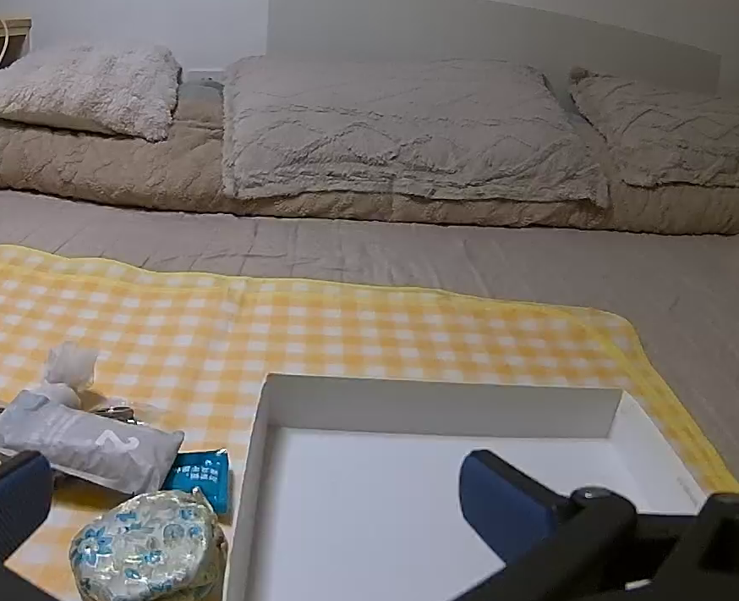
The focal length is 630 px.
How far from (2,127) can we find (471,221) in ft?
2.789

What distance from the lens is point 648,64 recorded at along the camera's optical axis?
4.545ft

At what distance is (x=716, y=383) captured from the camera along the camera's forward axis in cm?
63.5

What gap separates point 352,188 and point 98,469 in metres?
0.733

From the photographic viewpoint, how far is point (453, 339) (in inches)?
26.77

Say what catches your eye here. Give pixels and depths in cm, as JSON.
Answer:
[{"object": "floral pouch", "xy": [150, 550], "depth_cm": 31.4}]

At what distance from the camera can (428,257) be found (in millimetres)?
903

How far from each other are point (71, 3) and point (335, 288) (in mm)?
992

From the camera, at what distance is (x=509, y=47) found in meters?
1.340

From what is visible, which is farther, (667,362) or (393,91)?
(393,91)

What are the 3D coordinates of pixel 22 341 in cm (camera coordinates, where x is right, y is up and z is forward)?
(-34.7, -4.2, 56.4)

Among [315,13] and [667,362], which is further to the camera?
[315,13]

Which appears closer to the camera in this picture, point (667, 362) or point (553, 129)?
point (667, 362)

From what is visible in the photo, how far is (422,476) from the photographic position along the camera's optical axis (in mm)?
461

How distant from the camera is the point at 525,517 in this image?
4.18 inches

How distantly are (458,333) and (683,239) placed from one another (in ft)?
2.213

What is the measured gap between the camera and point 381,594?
0.352 m

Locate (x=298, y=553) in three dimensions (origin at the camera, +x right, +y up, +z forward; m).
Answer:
(-0.041, -0.160, 0.374)
